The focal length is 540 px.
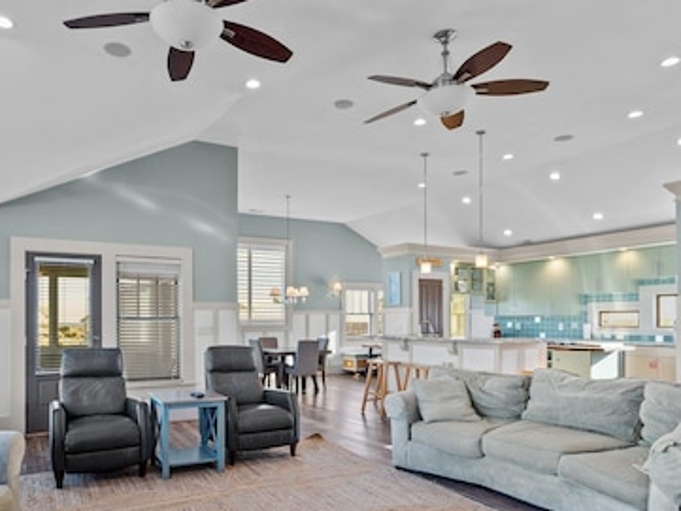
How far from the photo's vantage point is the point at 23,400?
5.13 meters

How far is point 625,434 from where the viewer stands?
3.65 m

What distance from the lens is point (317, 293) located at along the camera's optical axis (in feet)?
37.5

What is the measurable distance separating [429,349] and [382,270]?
16.8ft

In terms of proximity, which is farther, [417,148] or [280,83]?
[417,148]

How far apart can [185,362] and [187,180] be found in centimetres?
218

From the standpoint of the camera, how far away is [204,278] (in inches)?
252

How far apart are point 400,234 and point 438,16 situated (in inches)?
318

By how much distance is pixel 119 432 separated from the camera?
3.87m

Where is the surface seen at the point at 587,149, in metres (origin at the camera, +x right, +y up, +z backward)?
(3.11, 1.31, -7.75)

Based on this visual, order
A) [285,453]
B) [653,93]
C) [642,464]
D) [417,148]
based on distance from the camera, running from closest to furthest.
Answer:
1. [642,464]
2. [285,453]
3. [653,93]
4. [417,148]

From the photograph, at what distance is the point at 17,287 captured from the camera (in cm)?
521

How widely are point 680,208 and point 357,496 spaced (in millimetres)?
5182

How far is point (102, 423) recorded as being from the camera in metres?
3.92

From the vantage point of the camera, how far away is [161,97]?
4569 millimetres

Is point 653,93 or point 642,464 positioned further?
point 653,93

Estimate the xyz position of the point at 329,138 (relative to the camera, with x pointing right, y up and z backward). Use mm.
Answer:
(-186, 1365, -6695)

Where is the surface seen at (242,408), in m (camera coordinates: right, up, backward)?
(-0.91, -1.40, -4.77)

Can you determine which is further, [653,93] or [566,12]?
[653,93]

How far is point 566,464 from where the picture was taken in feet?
10.9

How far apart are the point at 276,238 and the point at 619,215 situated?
587 centimetres

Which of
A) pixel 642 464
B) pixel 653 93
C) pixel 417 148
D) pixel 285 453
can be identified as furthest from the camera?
pixel 417 148

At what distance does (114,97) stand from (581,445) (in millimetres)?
4238
